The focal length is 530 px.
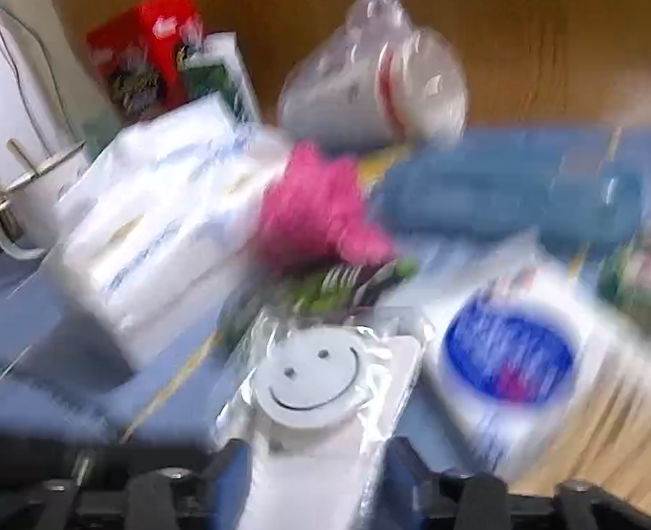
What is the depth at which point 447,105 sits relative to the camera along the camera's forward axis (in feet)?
1.222

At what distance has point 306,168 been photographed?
0.909ft

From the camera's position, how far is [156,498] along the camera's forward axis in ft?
0.258

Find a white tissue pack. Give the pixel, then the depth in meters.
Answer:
(156, 221), 0.263 meters

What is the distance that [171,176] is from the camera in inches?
11.57

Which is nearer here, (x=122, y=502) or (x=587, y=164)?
(x=122, y=502)

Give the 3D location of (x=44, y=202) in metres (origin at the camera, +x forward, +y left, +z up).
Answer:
(0.395, 0.231, 0.057)

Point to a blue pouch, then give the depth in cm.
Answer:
[513,193], 24.5 cm

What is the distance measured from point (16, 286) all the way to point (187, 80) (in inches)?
9.72

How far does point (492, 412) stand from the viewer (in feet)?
0.514

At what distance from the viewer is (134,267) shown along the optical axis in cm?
24.6

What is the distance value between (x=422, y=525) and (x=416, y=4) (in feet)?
1.314

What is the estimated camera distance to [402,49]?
0.361m

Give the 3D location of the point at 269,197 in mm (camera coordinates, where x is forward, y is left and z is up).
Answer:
(275, 29, 35)

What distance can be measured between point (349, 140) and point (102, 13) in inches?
15.34

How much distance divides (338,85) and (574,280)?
25.1cm

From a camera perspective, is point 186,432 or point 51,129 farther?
point 51,129

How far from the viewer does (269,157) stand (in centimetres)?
30.3

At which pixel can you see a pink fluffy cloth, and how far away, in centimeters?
[316,208], 25.3 centimeters

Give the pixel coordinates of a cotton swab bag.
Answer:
(578, 380)

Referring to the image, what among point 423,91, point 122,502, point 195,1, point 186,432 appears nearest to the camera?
point 122,502
